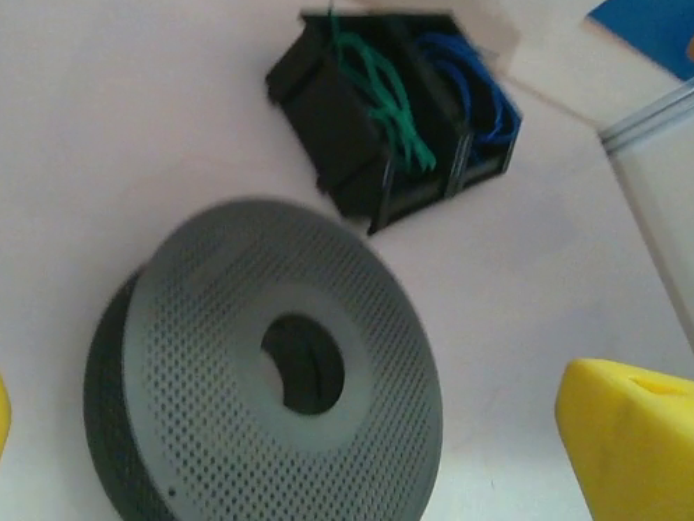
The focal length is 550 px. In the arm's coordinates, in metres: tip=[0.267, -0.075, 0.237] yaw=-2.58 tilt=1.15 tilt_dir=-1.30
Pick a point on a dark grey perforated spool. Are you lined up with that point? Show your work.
Dark grey perforated spool: pixel (217, 447)
Where the gripper would land if lowered straight down: (13, 503)
Offset right in the image ≈ 0.069 m
Offset up in the image ≈ 0.021 m
Image right, in the arm's axes = (cos(yaw), sin(yaw)) = (cos(-2.58), sin(-2.58)) = (-0.846, -0.533)
Image up, in the arm's axes = (-sin(yaw), cos(yaw)) = (0.533, -0.846)
Move = offset right × image right + offset up × image up = 0.069 × (-0.846, -0.533) + 0.021 × (0.533, -0.846) = (-0.047, -0.055) m
New position = tip + move = (0.267, -0.075) + (-0.047, -0.055) = (0.220, -0.130) m
Length of the move = √((-0.047)² + (-0.055)²) = 0.072 m
Lined up (within 0.02 m)? 0.072 ≥ 0.02, so no
